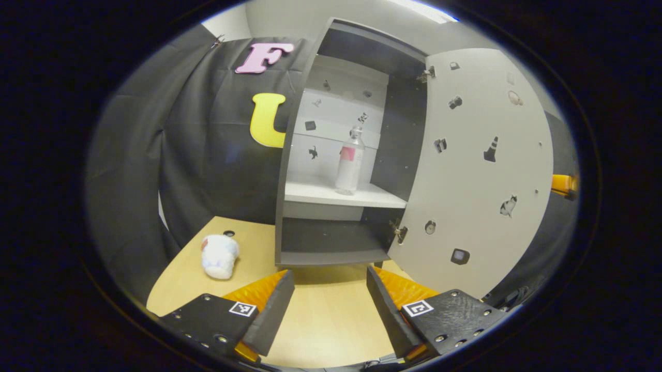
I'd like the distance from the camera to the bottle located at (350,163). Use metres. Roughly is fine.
around 0.43 m
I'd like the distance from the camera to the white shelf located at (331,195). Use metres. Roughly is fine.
around 0.43 m
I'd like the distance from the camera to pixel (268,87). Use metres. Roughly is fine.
around 0.66 m
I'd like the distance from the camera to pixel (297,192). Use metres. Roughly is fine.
around 0.40 m
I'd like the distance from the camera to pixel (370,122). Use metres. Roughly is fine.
around 0.66 m
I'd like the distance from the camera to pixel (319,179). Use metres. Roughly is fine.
around 0.62 m
